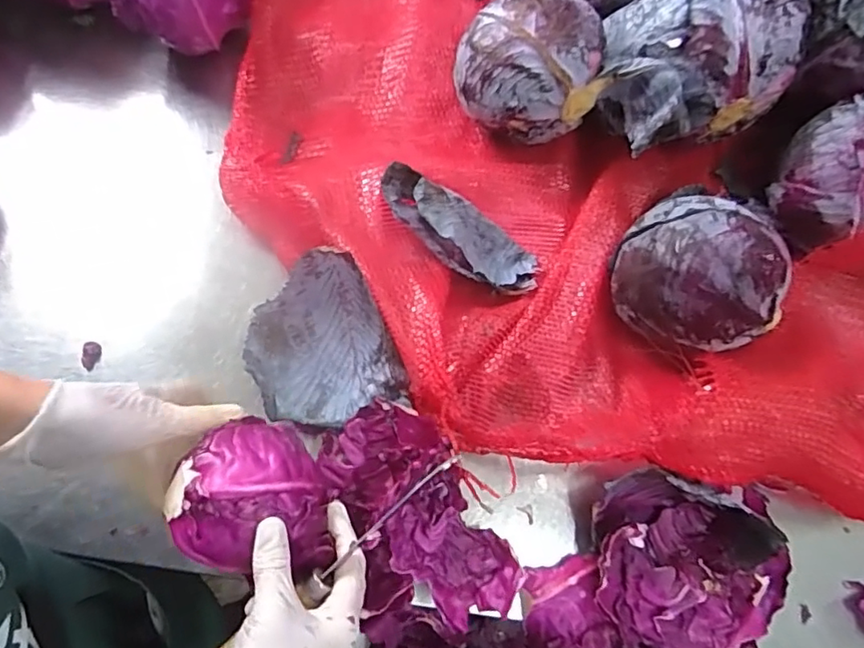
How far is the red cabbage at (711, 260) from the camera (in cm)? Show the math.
Opposite edges: (610, 269), (792, 269)
Physical size: about 13.6 cm
Apparent size = 792 - 610 = 182 px
Focal length: about 560 px
Depth = focal length * physical size / apparent size = 560 * 13.6 / 182 = 41.8 cm
